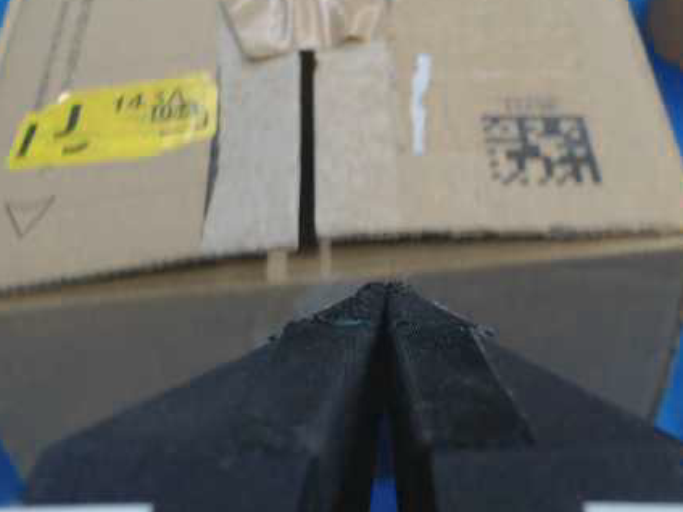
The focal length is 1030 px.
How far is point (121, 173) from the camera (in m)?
0.270
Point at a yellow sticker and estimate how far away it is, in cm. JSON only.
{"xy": [129, 123], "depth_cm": 28.4}
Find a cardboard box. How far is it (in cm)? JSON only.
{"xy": [480, 155], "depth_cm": 27.0}
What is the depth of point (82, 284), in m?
0.253
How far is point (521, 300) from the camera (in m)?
0.264
